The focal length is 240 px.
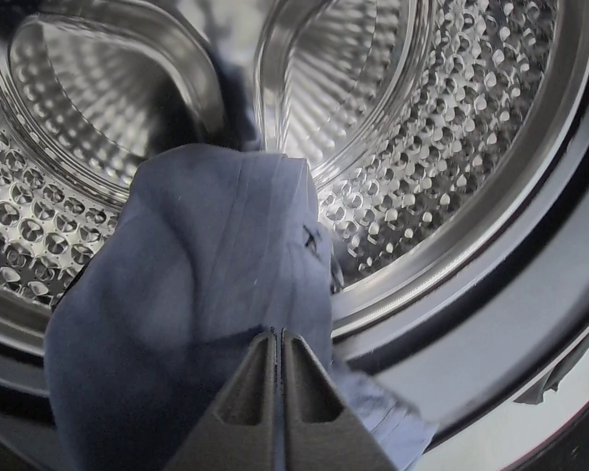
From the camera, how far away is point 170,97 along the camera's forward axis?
18.8 centimetres

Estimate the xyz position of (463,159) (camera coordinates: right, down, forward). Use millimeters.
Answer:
(165, -69, 196)

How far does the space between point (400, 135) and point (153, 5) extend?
0.932 feet

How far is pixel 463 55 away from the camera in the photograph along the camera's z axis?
16.9cm

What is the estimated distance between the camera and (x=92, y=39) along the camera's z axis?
0.400 ft

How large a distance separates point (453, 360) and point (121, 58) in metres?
0.329

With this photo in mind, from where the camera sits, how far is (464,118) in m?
0.190

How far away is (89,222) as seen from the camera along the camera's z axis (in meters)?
0.188

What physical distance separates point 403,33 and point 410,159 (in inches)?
6.10

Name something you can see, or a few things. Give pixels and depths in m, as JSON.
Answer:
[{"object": "drum", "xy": [107, 84], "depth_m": 0.159}]

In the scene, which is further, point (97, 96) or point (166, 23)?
point (97, 96)

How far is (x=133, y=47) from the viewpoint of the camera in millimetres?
142

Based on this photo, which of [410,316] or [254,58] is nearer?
[410,316]

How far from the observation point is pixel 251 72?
0.614 ft

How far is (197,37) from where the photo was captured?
0.492ft

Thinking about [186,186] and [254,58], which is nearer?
[186,186]

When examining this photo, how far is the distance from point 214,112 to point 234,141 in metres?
0.039

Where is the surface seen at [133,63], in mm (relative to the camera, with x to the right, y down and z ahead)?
(-146, -154, 153)
